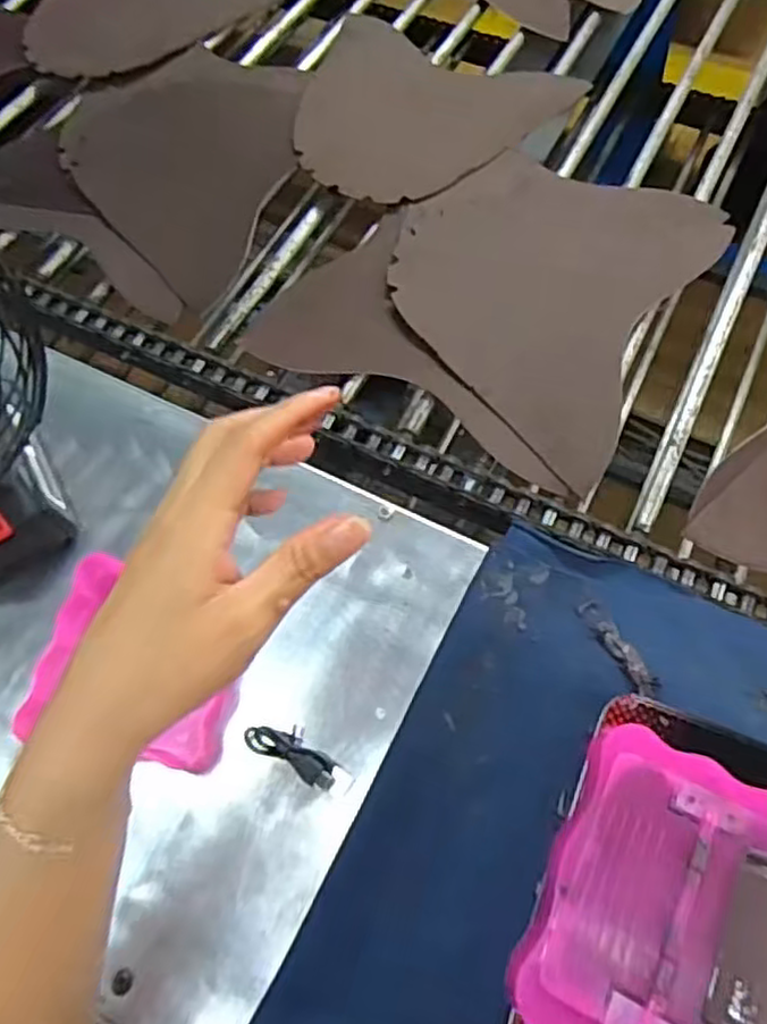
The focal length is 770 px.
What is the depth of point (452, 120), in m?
0.69
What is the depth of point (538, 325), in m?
0.59
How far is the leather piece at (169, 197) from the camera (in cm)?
68.5
